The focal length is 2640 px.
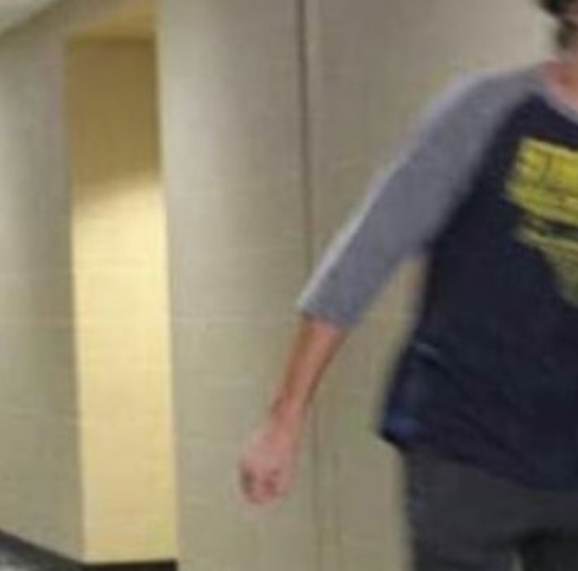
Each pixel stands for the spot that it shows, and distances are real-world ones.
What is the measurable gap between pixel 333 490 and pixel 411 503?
4.65 m

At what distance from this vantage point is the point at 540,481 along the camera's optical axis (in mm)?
3432

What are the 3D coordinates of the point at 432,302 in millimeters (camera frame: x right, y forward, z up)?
(189, 3470, -22)

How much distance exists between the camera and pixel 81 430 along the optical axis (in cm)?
1153

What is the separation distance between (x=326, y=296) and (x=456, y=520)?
0.34 meters

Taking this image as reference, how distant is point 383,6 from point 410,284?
0.83 metres

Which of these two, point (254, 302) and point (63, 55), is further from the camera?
point (63, 55)

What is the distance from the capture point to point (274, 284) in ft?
28.3

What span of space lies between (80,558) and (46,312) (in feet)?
3.98

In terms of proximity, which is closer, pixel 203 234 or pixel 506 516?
pixel 506 516

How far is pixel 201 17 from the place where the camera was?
935 cm

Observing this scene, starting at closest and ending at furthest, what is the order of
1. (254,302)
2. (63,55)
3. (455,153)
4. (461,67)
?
(455,153) < (461,67) < (254,302) < (63,55)

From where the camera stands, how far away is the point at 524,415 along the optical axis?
11.2ft

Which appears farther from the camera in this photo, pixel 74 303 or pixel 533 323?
pixel 74 303

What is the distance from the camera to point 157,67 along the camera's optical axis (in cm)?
1061

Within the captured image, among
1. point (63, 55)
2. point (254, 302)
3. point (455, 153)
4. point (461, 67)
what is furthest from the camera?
point (63, 55)

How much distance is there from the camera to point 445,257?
11.3 feet

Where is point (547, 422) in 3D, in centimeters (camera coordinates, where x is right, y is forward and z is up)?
(34, 343, -18)

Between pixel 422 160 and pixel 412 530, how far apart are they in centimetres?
50

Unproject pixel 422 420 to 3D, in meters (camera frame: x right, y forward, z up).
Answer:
(0.18, 3.47, -0.18)

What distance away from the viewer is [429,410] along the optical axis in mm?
3461

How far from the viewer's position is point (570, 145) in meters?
3.41

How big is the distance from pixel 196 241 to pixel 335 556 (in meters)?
1.78
